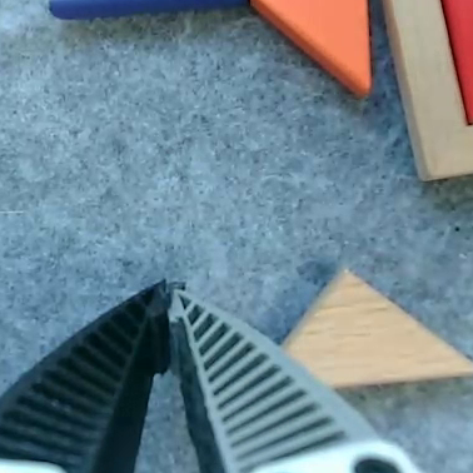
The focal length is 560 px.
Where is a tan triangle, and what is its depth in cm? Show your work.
Position in the image: (368, 340)
Endpoints: (360, 386), (412, 316)
Size in the image = √((412 − 360)² + (386 − 316)²) = 87 px
Real size ≈ 1.7 cm
Depth = focal length × real size ÷ size in the image = 560 × 1.7 ÷ 87 = 10.9 cm
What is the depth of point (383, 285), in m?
0.122
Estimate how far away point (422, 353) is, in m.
0.114
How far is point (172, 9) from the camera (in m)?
0.128
